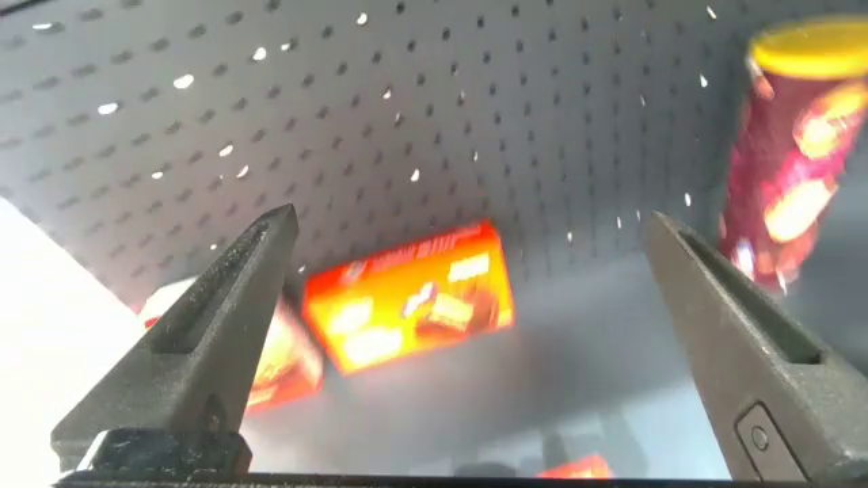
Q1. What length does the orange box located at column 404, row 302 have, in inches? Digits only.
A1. 7.0

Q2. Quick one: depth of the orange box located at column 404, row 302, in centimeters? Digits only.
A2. 40.0

